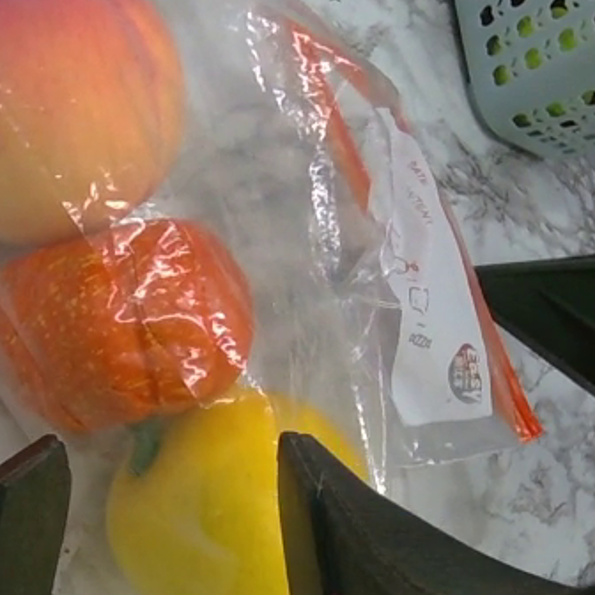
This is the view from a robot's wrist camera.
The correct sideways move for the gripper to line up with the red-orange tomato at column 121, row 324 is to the left.
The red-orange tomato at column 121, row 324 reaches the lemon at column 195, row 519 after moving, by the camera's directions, 0.018 m to the right, 0.051 m down and 0.015 m forward.
